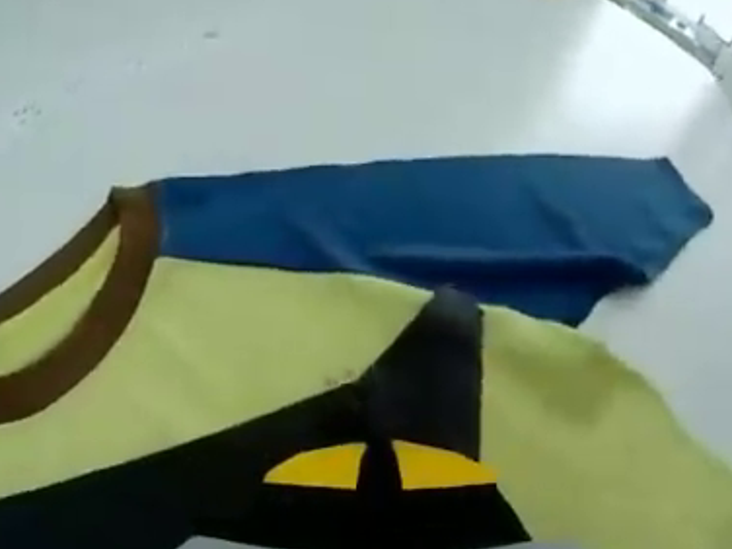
distance between the dark sleeve seen at (x=431, y=376) and the white table seen at (x=294, y=45):
28 centimeters
distance from camera to the dark sleeve seen at (x=431, y=376):
14 centimeters
depth excess of the white table seen at (x=294, y=45) over the spot at pixel (x=203, y=499):
19 centimeters
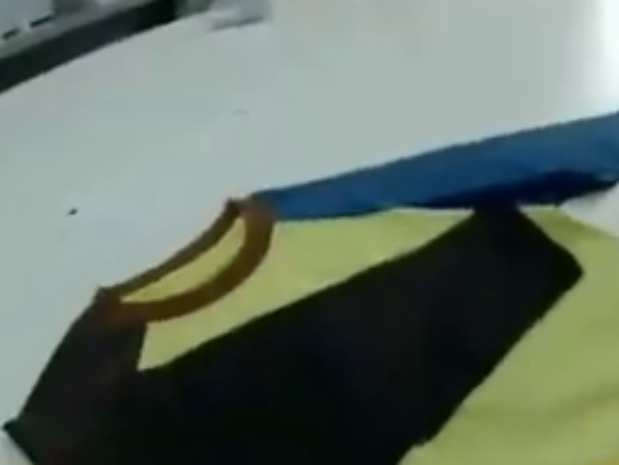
distance between the brown collar seen at (x=201, y=263) and the blue cloth strip seen at (x=480, y=165):
24 centimeters
distance from camera to the blue cloth strip seen at (x=480, y=165):
41 centimeters
depth excess of the brown collar seen at (x=201, y=263) over the black sleeve seen at (x=287, y=398):
10 centimeters
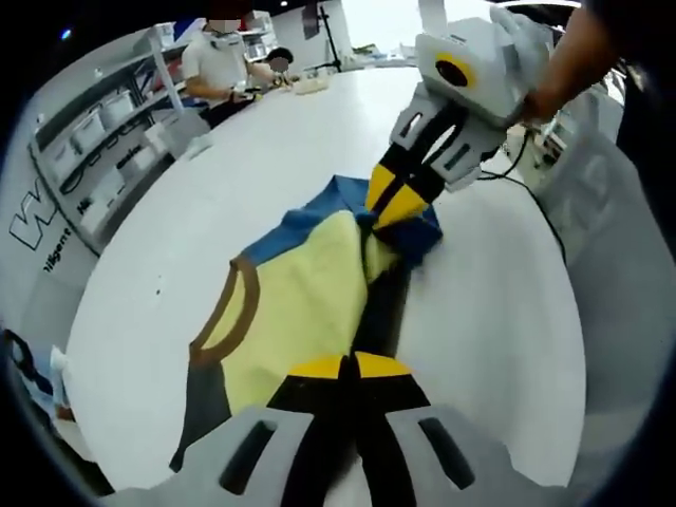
distance between the big white table seen at (x=160, y=244) and the dark sleeve seen at (x=206, y=407):
36 centimeters
distance from camera to the brown collar seen at (x=227, y=312):
22 centimeters
depth excess of the spot at pixel (x=219, y=95) over the big white table seen at (x=160, y=244):
57 centimeters
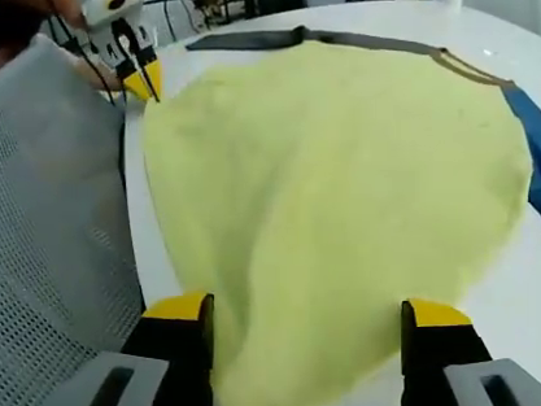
distance between the spot at pixel (x=352, y=295) and the garment seen at (x=339, y=187):
7 centimeters
distance from camera to the spot at pixel (x=516, y=267):
11 centimeters
depth excess of the garment seen at (x=339, y=187) over the spot at pixel (x=352, y=295):
5 centimeters
